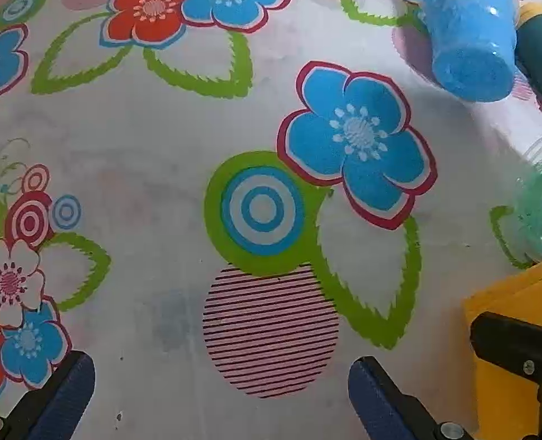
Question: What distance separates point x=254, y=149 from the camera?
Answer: 15.8 centimetres.

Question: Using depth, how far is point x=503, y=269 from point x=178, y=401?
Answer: 18.2 centimetres.

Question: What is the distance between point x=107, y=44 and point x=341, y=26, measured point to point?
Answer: 14.3 centimetres.

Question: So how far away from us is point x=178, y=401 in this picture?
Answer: 12.3 centimetres.

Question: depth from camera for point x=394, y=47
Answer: 19.2 centimetres.

